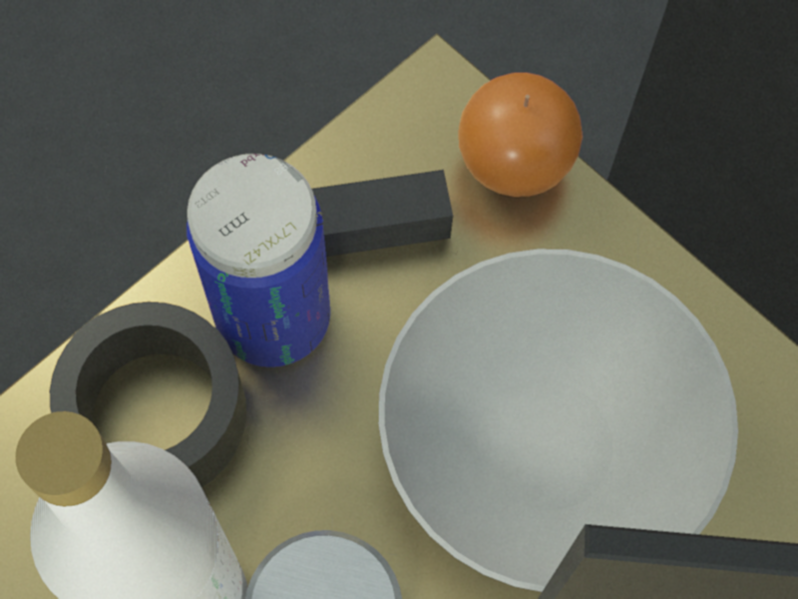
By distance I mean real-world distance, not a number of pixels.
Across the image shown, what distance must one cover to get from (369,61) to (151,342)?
44.12 inches

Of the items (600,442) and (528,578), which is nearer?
(528,578)

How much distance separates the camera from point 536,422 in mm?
770

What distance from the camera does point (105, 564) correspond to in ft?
1.703

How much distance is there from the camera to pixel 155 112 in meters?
1.791

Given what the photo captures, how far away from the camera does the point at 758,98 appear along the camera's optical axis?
1.257 metres

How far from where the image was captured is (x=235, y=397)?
0.728 m

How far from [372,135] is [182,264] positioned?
0.149 meters

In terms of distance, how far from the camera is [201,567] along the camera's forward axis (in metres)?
0.563

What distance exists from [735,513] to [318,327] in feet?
0.866

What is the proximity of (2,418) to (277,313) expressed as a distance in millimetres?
191

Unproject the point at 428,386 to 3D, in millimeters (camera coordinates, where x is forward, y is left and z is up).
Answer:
(757, -17, -50)

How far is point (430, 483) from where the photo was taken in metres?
0.735

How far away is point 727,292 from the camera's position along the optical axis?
2.653 feet

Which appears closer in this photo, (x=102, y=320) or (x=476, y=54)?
(x=102, y=320)

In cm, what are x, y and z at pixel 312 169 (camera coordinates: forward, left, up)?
(83.8, 5.5, 8.3)
